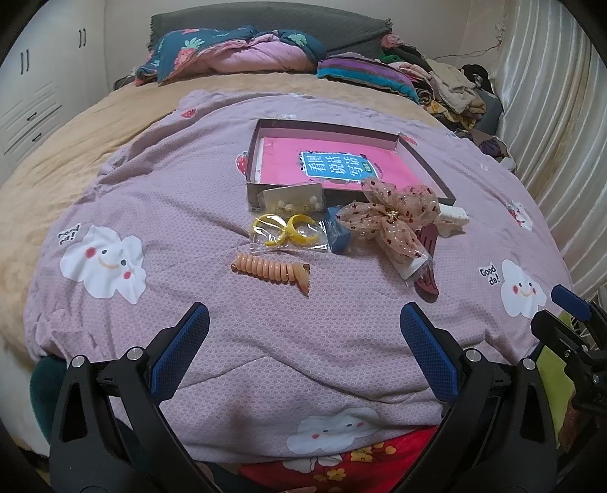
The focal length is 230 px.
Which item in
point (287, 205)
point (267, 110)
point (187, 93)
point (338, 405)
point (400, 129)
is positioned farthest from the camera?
point (187, 93)

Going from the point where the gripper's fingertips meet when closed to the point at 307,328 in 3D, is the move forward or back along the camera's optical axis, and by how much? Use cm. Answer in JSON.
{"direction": "forward", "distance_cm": 5.9}

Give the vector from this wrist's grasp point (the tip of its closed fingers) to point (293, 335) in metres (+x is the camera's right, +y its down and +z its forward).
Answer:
(-0.008, 0.043, 0.054)

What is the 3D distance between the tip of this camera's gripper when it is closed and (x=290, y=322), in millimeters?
71

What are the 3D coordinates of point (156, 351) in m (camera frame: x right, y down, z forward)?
(-0.053, 0.040, 0.066)

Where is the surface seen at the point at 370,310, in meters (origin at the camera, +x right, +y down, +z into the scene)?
(0.063, 0.064, 0.208)

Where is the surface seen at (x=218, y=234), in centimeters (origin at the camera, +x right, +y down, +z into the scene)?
(-9.2, -0.8, 24.4)

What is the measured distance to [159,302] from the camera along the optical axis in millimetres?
188

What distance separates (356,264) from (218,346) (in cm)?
15.9

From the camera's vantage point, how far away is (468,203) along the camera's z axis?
371mm

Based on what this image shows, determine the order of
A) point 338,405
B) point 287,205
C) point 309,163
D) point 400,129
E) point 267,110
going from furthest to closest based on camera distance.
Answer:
point 400,129 > point 267,110 > point 309,163 > point 287,205 > point 338,405

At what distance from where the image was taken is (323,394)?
6.28 inches

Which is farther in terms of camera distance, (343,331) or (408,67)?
(408,67)

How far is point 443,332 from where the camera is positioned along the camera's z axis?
3.14 inches

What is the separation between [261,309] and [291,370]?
60 mm

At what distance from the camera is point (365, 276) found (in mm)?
234

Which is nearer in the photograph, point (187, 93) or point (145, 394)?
point (145, 394)

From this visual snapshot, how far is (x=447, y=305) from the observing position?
0.217 m

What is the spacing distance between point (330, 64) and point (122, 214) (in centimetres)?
127.0

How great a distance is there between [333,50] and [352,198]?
6.594 feet

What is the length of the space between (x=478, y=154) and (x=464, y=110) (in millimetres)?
1190

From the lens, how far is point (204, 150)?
0.359m

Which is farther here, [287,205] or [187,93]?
[187,93]

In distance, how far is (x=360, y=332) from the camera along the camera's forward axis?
192mm

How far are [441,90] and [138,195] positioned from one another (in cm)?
200.5

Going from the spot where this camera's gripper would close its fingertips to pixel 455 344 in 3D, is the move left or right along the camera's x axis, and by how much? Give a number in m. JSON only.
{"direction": "right", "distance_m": 0.059}

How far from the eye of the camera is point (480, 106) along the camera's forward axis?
4.133 feet
